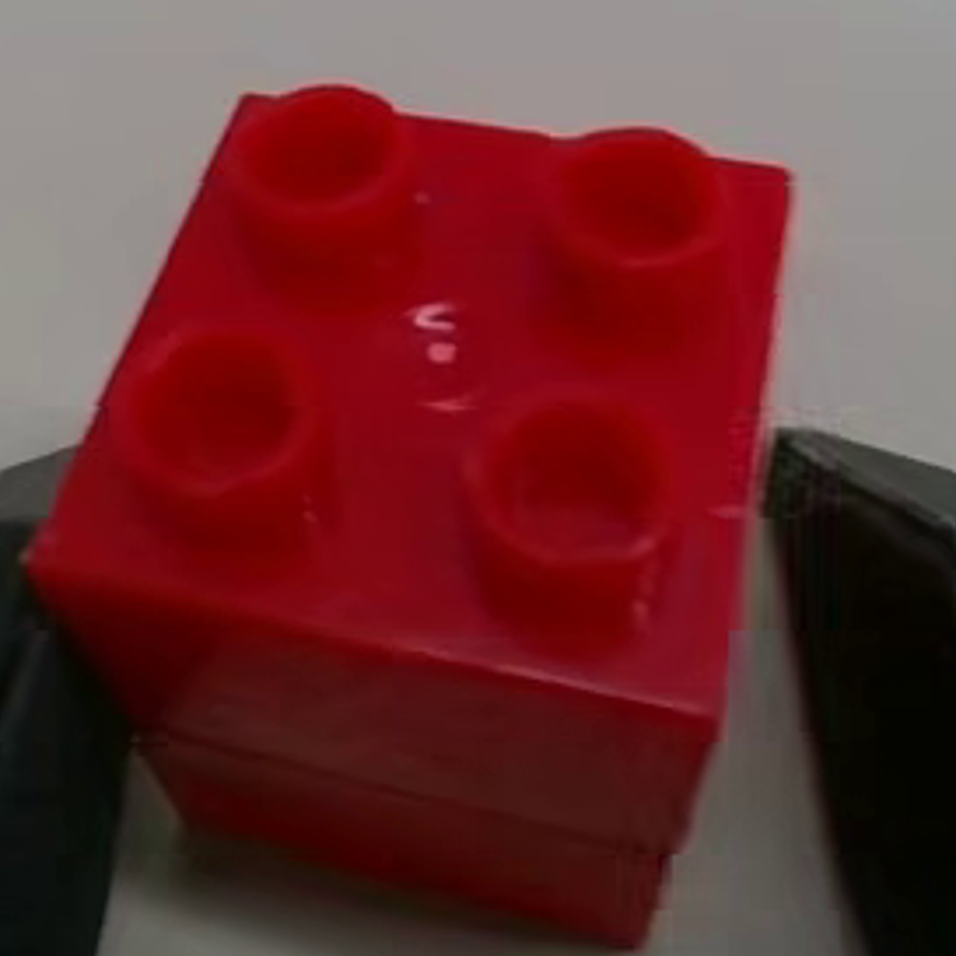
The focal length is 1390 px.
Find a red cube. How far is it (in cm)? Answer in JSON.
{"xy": [386, 544], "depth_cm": 6.9}
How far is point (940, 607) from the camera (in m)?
0.07
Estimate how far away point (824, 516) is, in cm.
9.0
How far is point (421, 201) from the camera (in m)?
0.08
